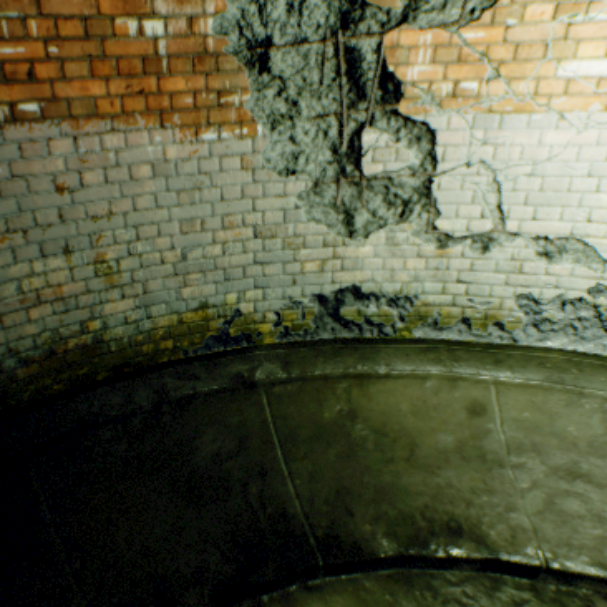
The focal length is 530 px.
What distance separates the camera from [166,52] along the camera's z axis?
9.83 ft

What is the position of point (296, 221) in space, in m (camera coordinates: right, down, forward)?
(-0.08, -0.54, 3.70)

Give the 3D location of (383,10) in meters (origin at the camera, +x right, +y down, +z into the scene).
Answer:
(0.42, -1.63, 3.26)

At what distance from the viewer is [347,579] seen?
2.96 m

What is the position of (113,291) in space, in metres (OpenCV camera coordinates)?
(-1.24, -0.08, 3.33)

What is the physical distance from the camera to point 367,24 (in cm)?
329

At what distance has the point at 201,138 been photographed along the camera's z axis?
3.27m

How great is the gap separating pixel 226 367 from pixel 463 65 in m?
2.42

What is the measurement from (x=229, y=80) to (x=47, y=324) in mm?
1829

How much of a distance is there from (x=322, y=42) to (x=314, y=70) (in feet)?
0.49

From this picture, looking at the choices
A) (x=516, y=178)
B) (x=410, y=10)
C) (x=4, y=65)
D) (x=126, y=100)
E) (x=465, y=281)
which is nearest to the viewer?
(x=4, y=65)

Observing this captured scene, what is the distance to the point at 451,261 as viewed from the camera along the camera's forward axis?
3.95 meters

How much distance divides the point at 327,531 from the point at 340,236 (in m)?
1.96

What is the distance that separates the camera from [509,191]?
3718mm

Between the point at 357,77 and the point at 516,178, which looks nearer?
the point at 357,77

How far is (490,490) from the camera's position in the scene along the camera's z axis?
11.4ft

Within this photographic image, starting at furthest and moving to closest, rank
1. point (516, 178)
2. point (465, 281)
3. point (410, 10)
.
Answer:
1. point (465, 281)
2. point (516, 178)
3. point (410, 10)

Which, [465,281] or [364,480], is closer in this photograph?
[364,480]

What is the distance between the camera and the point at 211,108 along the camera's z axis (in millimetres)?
3228

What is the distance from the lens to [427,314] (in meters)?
4.11

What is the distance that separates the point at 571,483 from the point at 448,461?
73 centimetres

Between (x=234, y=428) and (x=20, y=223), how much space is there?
1.91 meters

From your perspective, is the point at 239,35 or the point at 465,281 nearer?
the point at 239,35
